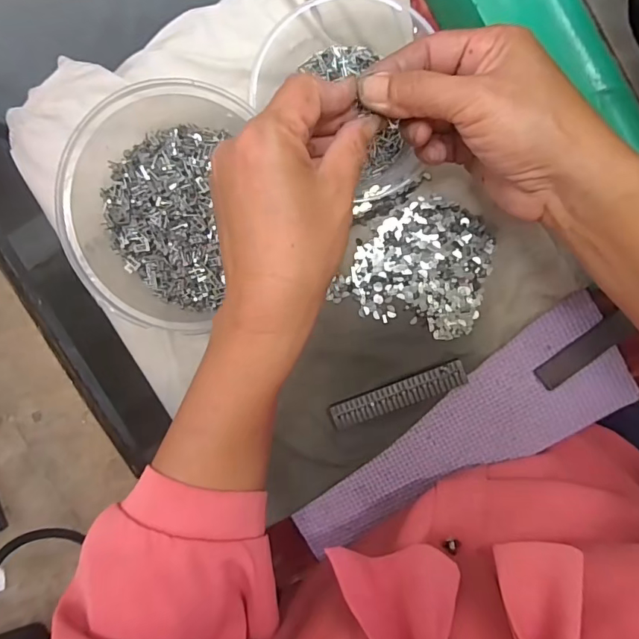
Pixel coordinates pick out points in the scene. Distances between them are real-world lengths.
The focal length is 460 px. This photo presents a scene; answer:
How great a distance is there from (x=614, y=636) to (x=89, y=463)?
314 millimetres

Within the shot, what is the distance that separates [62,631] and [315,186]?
24.4 centimetres

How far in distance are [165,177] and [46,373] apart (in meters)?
0.162

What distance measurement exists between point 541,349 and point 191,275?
0.826 feet

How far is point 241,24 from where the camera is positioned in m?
0.325

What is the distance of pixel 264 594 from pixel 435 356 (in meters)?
0.188

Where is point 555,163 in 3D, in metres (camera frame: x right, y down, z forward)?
(0.104, -0.069, 0.206)

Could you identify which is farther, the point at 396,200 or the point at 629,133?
the point at 396,200

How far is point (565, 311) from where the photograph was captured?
0.339 m

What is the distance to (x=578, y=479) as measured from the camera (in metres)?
0.341

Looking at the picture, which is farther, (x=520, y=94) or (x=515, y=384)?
(x=515, y=384)

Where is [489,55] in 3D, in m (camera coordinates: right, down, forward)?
(0.081, -0.126, 0.220)

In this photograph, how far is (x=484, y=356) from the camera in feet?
1.108

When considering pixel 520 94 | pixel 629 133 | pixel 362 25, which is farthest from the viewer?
pixel 362 25

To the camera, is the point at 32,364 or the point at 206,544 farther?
the point at 32,364

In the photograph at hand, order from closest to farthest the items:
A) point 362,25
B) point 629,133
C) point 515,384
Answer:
point 629,133 < point 362,25 < point 515,384

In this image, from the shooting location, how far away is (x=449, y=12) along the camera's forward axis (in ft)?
1.011

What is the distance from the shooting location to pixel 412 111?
0.728ft

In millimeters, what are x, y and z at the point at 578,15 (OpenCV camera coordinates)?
(147, -173, 264)

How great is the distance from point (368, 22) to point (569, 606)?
343 millimetres

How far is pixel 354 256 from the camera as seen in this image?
0.333 meters

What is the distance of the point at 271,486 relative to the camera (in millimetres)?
356

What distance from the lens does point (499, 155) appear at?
0.213 meters
